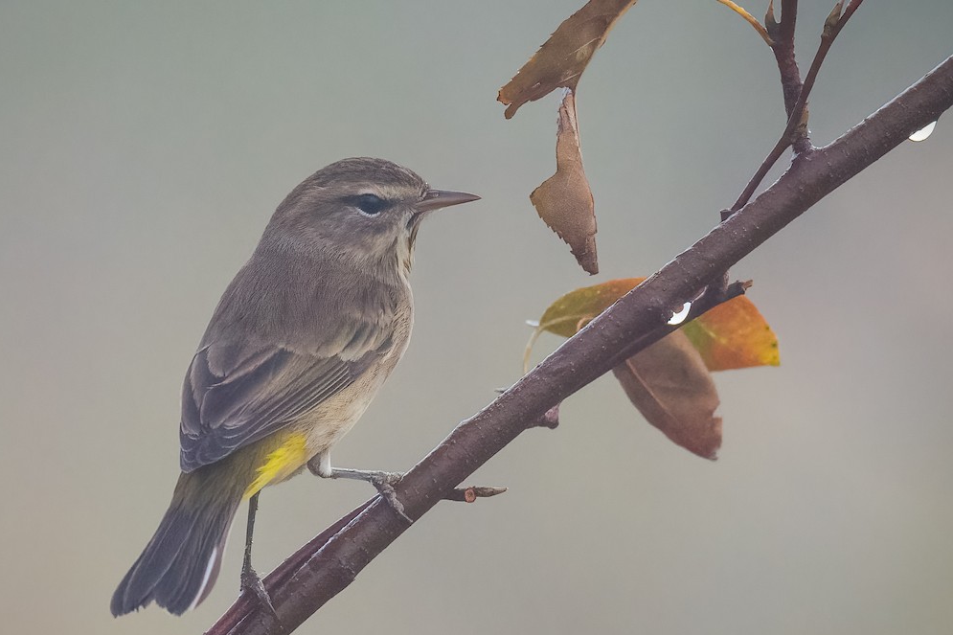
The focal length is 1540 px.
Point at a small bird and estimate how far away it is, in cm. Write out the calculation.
Pixel: (286, 368)
Edges: (124, 612), (397, 165)
Size in pixels = √((397 − 124)² + (612 − 165)²) = 524 px
Real size ≈ 11.3 cm
Depth = focal length × real size / size in pixels = 1540 × 11.3 / 524 = 33.2 cm
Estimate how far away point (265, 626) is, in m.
0.215
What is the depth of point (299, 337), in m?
0.333
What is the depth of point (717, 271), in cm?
21.4
